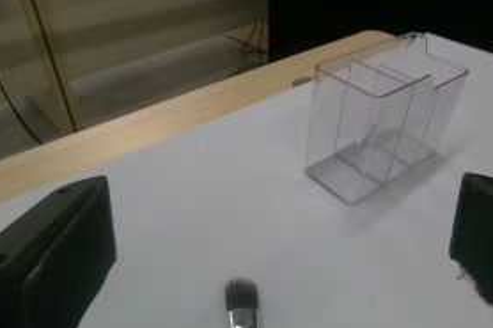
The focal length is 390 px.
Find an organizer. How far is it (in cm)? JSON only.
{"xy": [392, 135], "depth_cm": 28.7}
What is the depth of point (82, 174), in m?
0.341
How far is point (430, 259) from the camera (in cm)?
27.2
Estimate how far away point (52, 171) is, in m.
0.379
